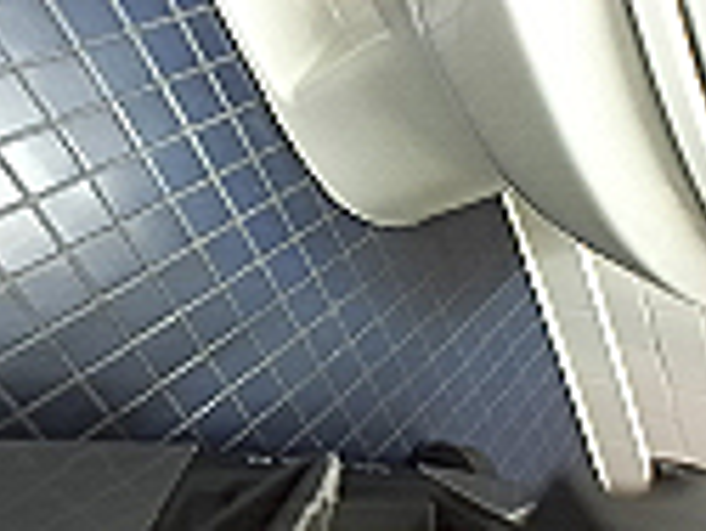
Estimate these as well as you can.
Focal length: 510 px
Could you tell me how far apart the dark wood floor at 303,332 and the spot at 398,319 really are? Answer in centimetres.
dark wood floor not visible

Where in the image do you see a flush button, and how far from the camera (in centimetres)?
not in view

